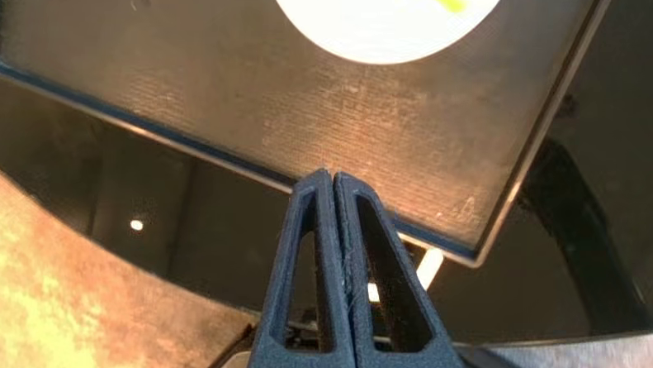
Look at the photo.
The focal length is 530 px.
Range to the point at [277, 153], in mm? That's 321 mm.
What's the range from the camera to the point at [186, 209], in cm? It's about 35.3 cm away.
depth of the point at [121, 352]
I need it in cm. It's roughly 99.7 cm from the lens.
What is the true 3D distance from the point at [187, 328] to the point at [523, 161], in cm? That's roughly 78.7 cm.
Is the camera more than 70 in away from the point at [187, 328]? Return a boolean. False
